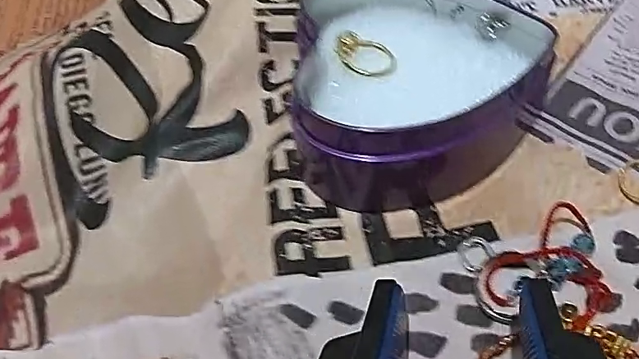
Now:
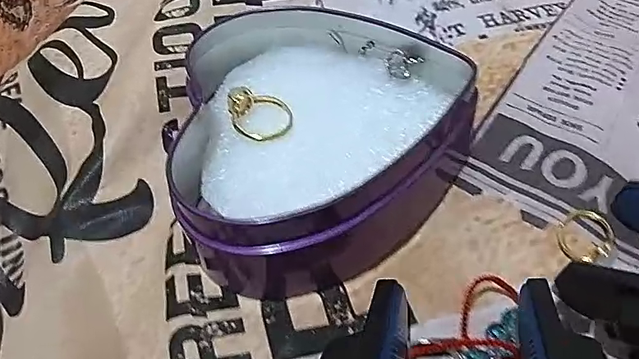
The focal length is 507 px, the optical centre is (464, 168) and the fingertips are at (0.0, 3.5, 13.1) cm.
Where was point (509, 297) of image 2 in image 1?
[577, 226]
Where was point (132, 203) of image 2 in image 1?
[229, 130]
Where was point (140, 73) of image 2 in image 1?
[238, 18]
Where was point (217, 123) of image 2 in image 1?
[324, 62]
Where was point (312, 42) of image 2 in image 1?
[407, 2]
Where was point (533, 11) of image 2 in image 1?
out of view
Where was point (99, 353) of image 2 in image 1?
[192, 257]
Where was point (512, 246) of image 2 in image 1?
[580, 185]
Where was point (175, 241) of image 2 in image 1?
[276, 160]
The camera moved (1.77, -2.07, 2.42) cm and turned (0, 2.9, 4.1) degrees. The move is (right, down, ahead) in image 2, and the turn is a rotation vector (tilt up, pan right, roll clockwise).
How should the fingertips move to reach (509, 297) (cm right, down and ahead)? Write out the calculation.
Same point in image 1: (577, 226)
Lens distortion: small
Corrected for the turn = (577, 226) rotated by (0, -2.9, -4.1) degrees = (554, 218)
Shift in y = 218 - 297 = -79 px
Pixels from centre = 218 - 168 = 50 px
Depth = (focal length * move down - pixels from centre * move ahead) / shift = (507 * (-2.07) - 50 * 2.42) / (-79) = (-1049.49 - 121) / (-79) = -1170.49 / (-79) = 14.8 cm
Right of the camera = (x - centre x) * depth / focal length = (509 - 464) * 14.8 / 507 = 1.3 cm
Down from the camera = (y - centre y) * depth / focal length = (297 - 168) * 14.8 / 507 = 3.8 cm
Offset = (right, down, depth) - fingertips = (1.3, 3.8, 14.8) - (0.0, 3.5, 13.1) = (1.3, 0.3, 1.7) cm
Between the fingers? no
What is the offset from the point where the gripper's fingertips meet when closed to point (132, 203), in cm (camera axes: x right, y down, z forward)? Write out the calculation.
Same point in image 1: (229, 130)
Lens distortion: too large to triangulate
Depth by eye ~ 15.4 cm
Right of the camera ~ -12.0 cm
Down from the camera ~ 1.2 cm
Offset = (right, down, depth) - fingertips = (-12.0, 1.2, 15.4) - (0.0, 3.5, 13.1) = (-12.0, -2.3, 2.3) cm
Between the fingers? no
